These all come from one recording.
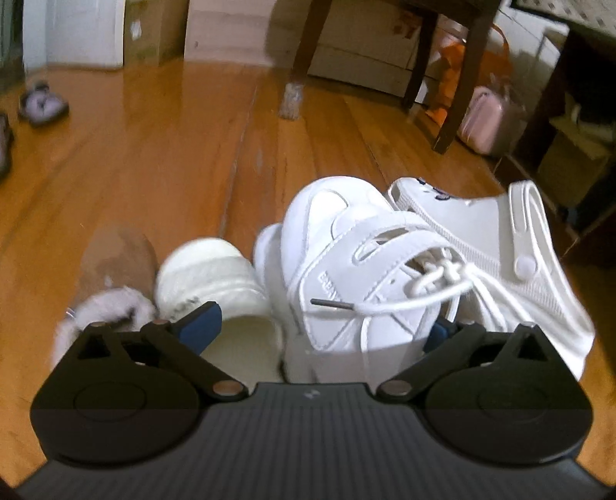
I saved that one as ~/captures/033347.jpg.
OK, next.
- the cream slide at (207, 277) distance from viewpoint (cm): 21.8
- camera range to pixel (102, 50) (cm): 66.6
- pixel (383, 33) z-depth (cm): 76.1
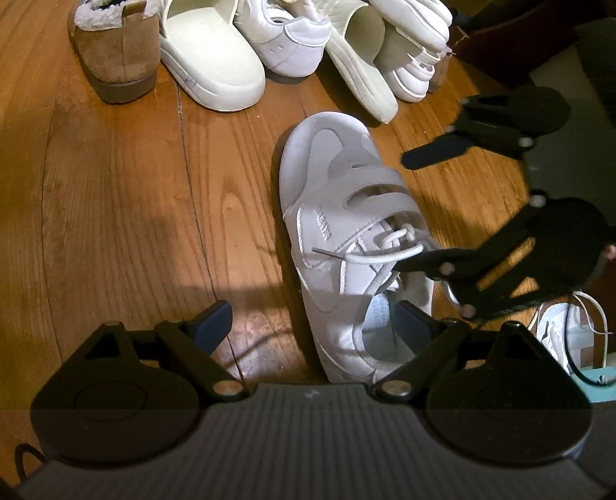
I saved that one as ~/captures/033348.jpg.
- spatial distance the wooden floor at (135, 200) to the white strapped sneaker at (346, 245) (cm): 16.0
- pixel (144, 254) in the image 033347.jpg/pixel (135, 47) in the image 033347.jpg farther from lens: pixel (135, 47) in the image 033347.jpg
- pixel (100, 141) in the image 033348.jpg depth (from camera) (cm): 18.3
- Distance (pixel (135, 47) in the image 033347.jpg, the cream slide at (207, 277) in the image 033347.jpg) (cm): 100.8
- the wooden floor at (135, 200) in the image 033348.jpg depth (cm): 18.8
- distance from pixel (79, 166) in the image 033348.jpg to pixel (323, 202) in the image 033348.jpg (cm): 20.0
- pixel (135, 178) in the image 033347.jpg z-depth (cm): 37.2
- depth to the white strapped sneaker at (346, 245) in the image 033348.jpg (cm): 18.2
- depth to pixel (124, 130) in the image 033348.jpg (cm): 19.5
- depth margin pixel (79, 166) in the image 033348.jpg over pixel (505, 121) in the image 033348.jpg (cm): 3.2
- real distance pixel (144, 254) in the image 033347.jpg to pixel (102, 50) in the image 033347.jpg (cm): 102.9
